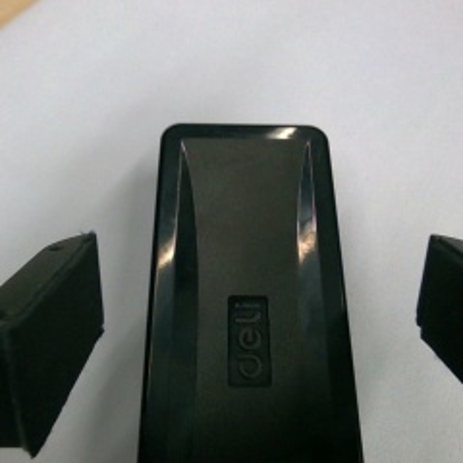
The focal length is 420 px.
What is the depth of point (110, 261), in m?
0.14
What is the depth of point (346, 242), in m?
0.14
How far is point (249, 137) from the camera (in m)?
0.12
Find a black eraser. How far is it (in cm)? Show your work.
Pixel: (249, 309)
Opposite edges: (151, 294), (344, 294)
Apparent span = 344 - 151 = 193 px
Physical span ≈ 4.8 cm
Depth = focal length * physical span / apparent span = 420 * 4.8 / 193 = 10.4 cm
